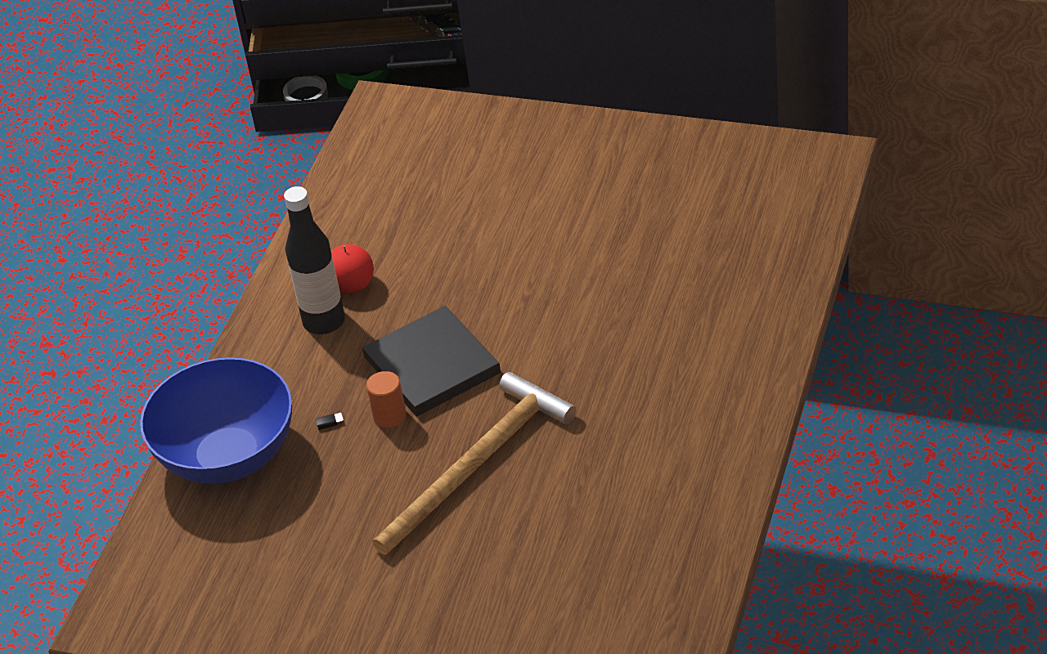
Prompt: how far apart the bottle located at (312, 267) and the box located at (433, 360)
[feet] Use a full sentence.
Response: Taking depth into account, the bottle located at (312, 267) and the box located at (433, 360) are 0.7ft apart.

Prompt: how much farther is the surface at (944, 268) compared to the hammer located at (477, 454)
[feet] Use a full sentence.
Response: The front-to-back separation from the hammer located at (477, 454) back to the surface at (944, 268) is 4.1ft.

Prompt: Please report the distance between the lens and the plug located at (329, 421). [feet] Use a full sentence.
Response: The plug located at (329, 421) sits 9.9ft from the camera.

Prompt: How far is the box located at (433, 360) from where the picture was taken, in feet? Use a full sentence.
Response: The distance from the camera to the box located at (433, 360) is 10.0ft.

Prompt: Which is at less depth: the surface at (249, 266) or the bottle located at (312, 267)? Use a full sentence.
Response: When the surface at (249, 266) and the bottle located at (312, 267) are compared by distance to the camera, the closer is the bottle located at (312, 267).

